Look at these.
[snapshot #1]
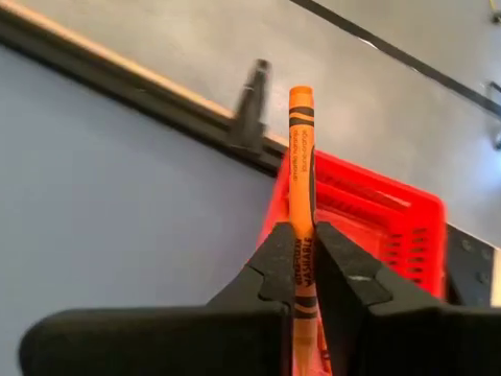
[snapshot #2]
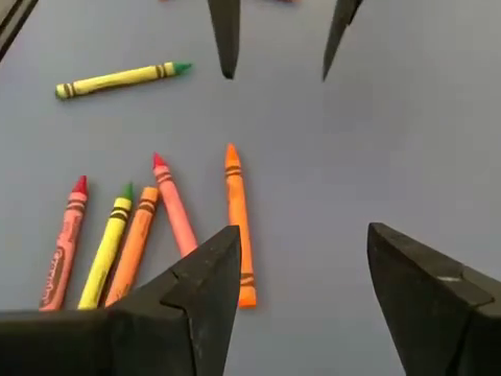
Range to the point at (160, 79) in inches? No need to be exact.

10

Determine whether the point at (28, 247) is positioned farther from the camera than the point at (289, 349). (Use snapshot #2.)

Yes.

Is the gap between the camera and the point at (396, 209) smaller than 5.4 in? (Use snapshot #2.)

No.

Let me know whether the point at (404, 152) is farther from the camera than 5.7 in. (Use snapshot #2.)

Yes.

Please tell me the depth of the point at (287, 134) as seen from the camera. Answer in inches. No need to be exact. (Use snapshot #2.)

8

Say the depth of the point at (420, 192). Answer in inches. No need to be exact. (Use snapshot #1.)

9

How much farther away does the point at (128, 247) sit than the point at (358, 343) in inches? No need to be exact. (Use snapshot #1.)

6

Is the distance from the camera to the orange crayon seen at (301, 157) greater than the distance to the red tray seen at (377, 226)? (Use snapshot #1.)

No.

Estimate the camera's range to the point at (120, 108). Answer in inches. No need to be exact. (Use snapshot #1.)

10

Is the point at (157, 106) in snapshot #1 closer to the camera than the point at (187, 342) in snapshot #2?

No.

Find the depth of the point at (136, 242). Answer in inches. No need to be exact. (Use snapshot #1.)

9

